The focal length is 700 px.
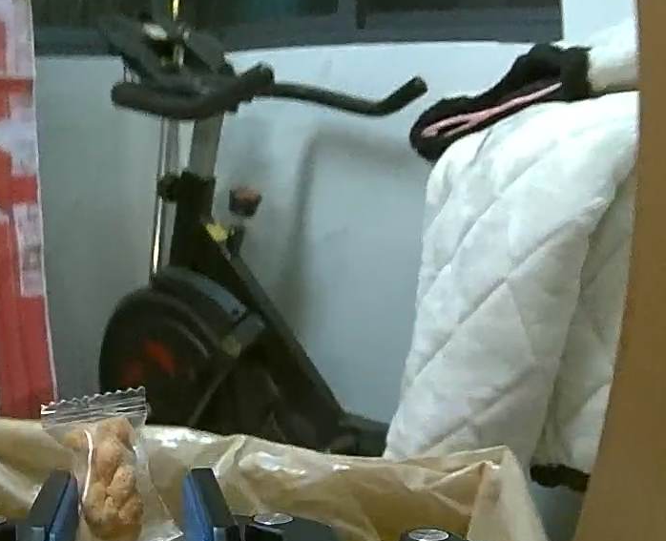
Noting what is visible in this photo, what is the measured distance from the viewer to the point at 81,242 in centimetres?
148.0

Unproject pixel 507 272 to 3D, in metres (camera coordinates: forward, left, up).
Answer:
(0.694, -0.174, 0.000)

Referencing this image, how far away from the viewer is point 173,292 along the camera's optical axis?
127.4 centimetres

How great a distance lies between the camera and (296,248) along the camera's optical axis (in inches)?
57.81

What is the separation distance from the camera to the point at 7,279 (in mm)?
1062

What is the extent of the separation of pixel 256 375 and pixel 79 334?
46.2 centimetres

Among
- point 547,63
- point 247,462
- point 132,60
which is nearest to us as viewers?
point 247,462

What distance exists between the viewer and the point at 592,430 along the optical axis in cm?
71.6

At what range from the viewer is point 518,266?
68.6 centimetres

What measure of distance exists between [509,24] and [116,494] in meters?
1.312

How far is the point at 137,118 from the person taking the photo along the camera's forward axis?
149.3 centimetres

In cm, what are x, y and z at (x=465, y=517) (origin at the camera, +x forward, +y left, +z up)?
(29.1, -6.1, -10.3)

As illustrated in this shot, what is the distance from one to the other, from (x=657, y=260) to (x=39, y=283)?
3.148 feet

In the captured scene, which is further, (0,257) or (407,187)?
(407,187)

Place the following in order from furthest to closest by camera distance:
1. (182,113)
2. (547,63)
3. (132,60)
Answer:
(132,60) > (182,113) > (547,63)

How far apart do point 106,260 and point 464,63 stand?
85.4 centimetres

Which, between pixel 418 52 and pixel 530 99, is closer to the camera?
pixel 530 99

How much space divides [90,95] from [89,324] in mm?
506

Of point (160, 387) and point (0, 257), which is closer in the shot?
point (0, 257)

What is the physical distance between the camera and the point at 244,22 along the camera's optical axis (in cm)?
169.9

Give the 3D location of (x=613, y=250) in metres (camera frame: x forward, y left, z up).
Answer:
(0.670, -0.281, 0.023)

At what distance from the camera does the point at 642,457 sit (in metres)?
0.507

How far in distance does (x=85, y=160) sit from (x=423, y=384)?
1003 mm
